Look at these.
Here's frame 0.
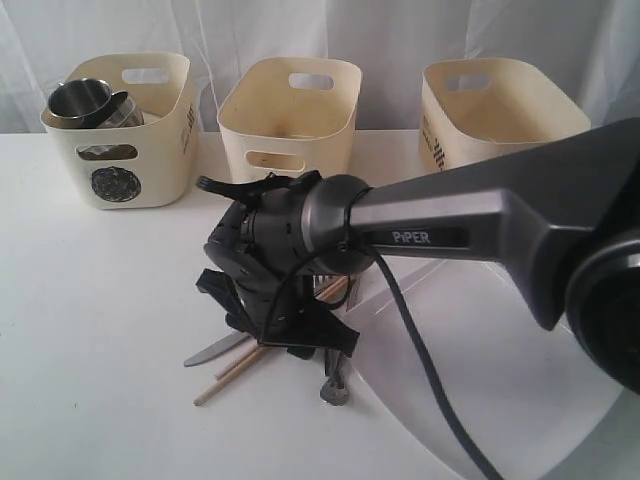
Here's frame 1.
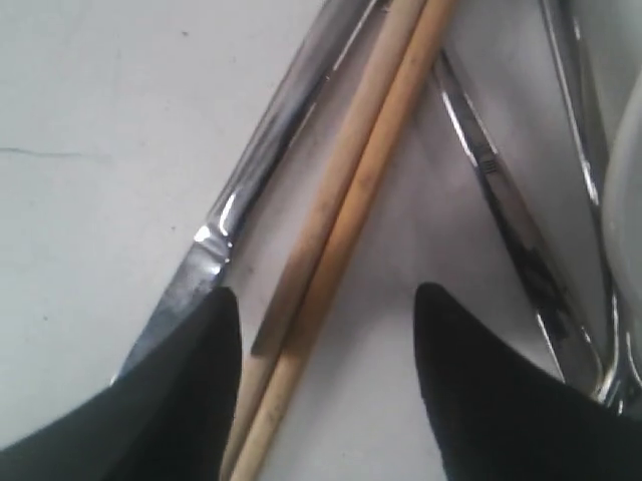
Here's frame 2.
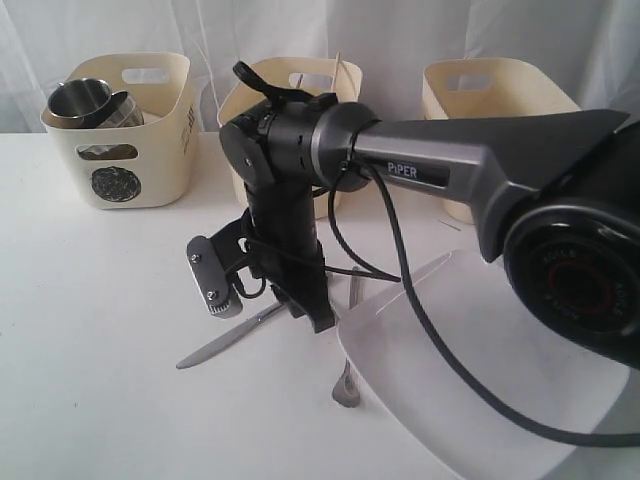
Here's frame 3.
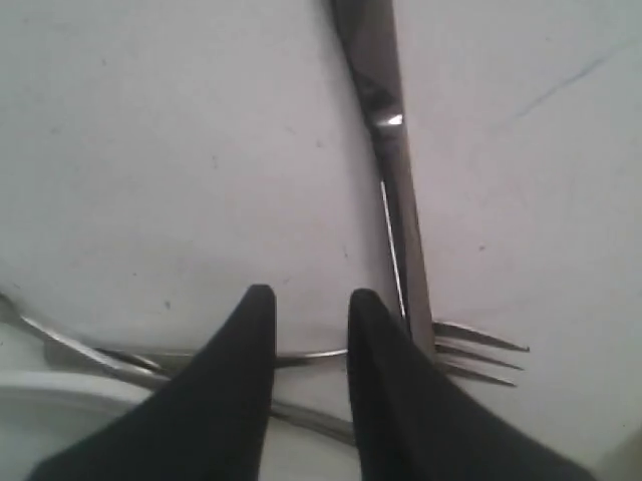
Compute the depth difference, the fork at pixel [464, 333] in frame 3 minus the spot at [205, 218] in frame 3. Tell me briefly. About 1.2 in.
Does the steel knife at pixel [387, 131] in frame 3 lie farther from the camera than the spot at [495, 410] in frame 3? no
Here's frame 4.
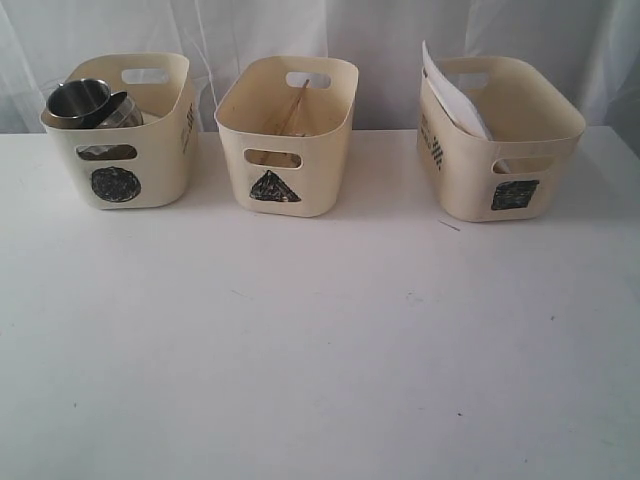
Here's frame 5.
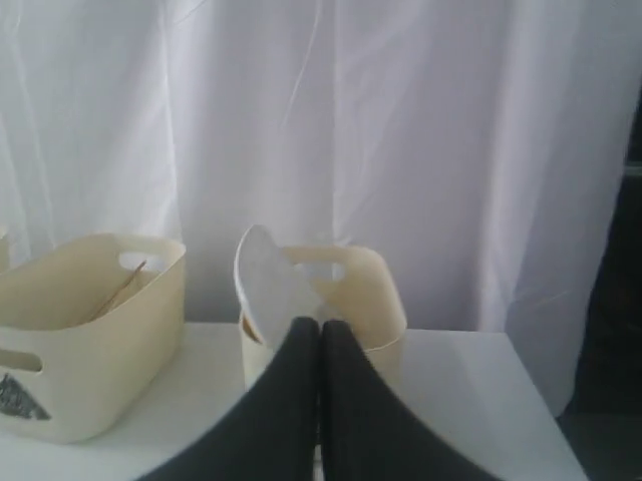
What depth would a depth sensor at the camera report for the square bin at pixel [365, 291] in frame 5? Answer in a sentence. The depth is 27.6 in.
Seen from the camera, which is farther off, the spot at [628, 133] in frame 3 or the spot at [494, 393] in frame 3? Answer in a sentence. The spot at [494, 393] in frame 3 is farther.
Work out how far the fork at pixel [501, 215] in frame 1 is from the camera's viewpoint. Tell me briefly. Estimated at 5.1 in.
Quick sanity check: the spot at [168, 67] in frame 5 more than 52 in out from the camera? no
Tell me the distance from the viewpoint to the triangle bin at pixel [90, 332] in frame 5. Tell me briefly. 20.0 in, roughly.
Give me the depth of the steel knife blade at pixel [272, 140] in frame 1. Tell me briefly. Depth: 5.3 in.
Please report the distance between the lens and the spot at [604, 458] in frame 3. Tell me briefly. Maybe 8.8 in.
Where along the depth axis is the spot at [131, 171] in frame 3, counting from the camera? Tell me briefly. Depth: 5.5 in.
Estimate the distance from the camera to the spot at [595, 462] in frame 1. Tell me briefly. 2.4 in or so.
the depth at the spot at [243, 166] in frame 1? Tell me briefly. Around 5.4 in.
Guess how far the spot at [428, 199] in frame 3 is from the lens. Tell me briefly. Looks like 6.1 in.
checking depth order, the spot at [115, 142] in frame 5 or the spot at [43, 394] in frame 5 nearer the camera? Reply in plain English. The spot at [43, 394] in frame 5, by the look of it.
